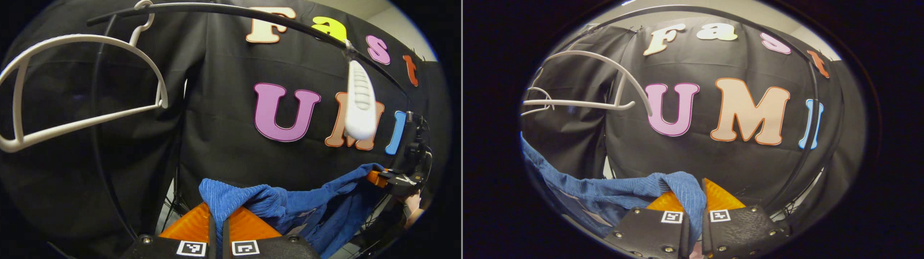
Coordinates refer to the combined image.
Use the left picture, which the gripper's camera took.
Tell me: the spot at (342, 153) or the spot at (163, 173), which is nearer the camera?
It's the spot at (342, 153).
Who is nearer to the camera, the spot at (98, 195) or the spot at (214, 85)?
The spot at (98, 195), by the look of it.
I want to know how far the spot at (143, 103) is from the camera.
53.5 cm, roughly.
What is the depth value of the spot at (256, 57)?
Maybe 70.1 cm.
